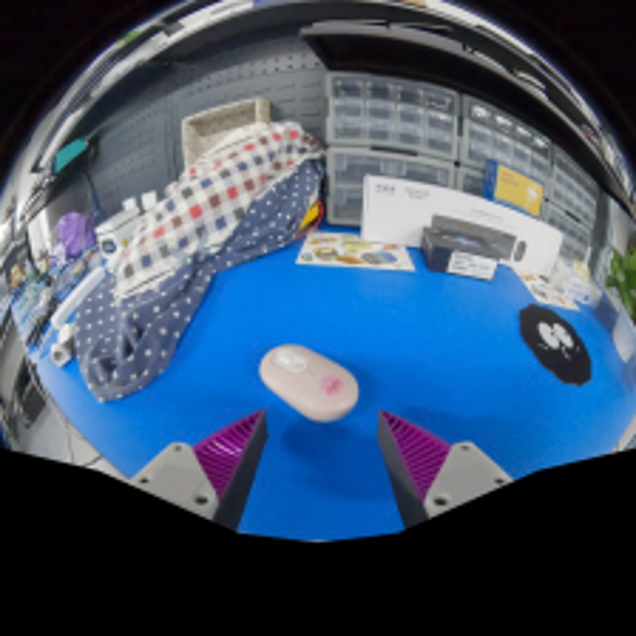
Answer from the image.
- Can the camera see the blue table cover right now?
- yes
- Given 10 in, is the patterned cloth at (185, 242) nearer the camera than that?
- no
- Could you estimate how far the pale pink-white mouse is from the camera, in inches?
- 8.5 in
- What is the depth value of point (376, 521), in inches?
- 5.5 in
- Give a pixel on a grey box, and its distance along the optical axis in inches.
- (464, 239), 16.2 in
